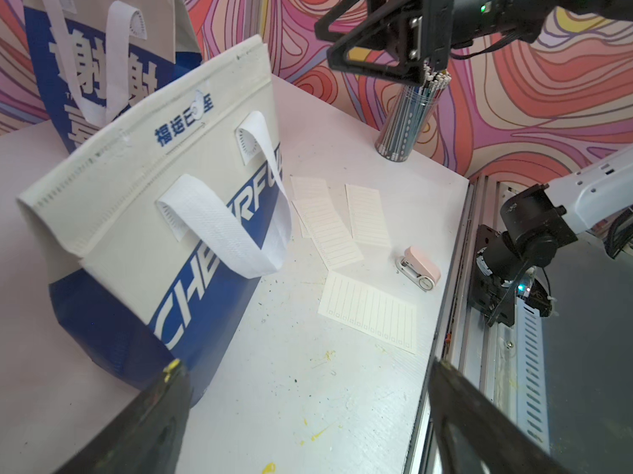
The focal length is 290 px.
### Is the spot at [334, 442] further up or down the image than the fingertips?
Down.

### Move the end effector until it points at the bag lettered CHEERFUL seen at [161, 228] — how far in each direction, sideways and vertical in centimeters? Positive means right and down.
[-8.4, -0.7]

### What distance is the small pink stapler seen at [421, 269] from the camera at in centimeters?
43.9

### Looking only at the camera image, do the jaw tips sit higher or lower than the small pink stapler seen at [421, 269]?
Lower.

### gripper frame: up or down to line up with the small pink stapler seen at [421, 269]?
down

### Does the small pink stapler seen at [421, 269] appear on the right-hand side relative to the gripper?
Yes.

